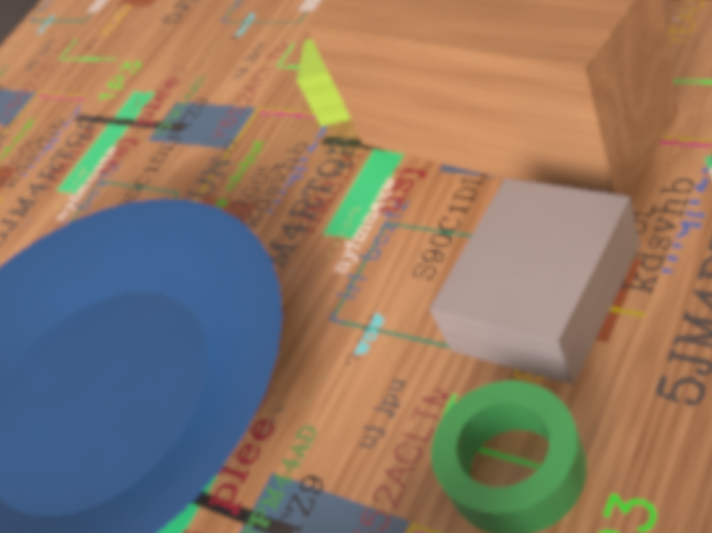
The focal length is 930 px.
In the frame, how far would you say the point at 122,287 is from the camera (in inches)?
18.11

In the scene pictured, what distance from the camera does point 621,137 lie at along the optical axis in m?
0.371

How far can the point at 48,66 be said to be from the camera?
647 millimetres

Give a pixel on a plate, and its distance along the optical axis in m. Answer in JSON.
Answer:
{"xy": [77, 400], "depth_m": 0.423}

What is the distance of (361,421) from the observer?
0.365 m

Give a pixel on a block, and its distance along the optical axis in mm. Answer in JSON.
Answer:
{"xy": [537, 277], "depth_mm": 342}

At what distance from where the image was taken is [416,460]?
0.345 meters

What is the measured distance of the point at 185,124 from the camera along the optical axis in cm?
54.0

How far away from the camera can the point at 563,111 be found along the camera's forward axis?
1.179ft
